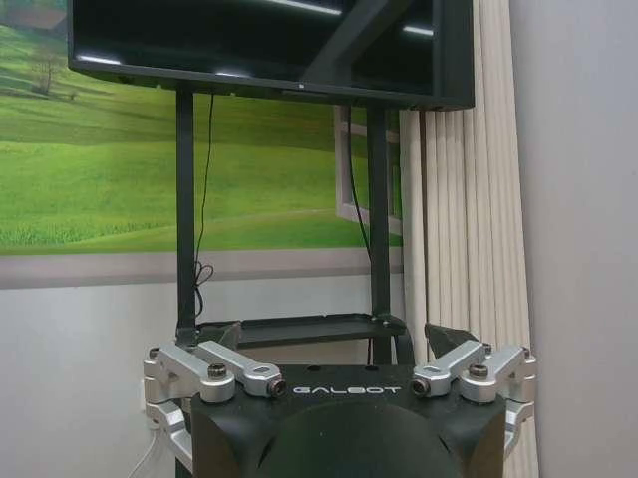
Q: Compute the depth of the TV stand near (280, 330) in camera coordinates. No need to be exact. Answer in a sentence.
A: It's 0.91 metres away.
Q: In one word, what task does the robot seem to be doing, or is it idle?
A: Idle
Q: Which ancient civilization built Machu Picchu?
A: Machu Picchu was built by the Inca.
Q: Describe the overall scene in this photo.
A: A dark robot part with silver linkages on both sides fills the bottom of the view. Behind it, a large black screen is mounted on a black stand in front of a wall with a green meadow picture. A cream curtain hangs to the right, next to a plain pale wall.
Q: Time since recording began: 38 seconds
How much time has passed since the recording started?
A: 38 seconds have passed since the recording started.
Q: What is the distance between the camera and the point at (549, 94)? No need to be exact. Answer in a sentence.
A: It's roughly 1.08 metres from the lens.
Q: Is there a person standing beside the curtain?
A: No, nobody is there.
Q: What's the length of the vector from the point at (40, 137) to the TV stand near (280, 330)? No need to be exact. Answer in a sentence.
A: The distance is about 0.77 metres.
